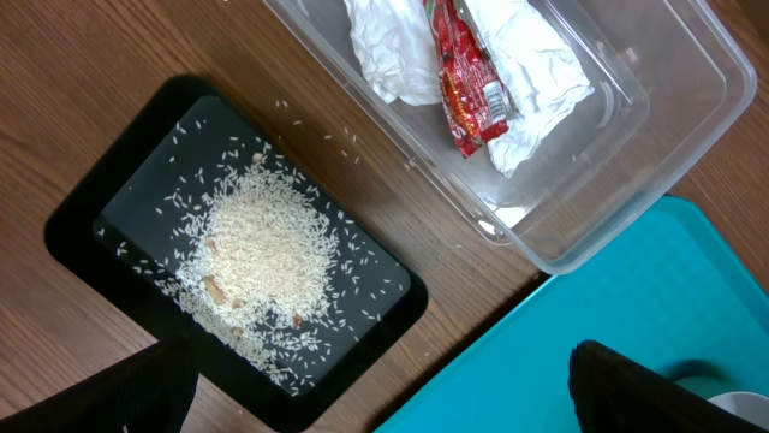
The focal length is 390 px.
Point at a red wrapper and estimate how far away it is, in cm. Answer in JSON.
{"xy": [476, 102], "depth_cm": 31.7}
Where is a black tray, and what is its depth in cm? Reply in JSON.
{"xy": [105, 217], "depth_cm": 34.0}
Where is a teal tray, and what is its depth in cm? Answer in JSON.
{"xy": [666, 298], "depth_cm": 38.3}
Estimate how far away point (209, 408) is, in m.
0.375
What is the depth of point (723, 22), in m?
0.346
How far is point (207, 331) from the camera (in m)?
0.360
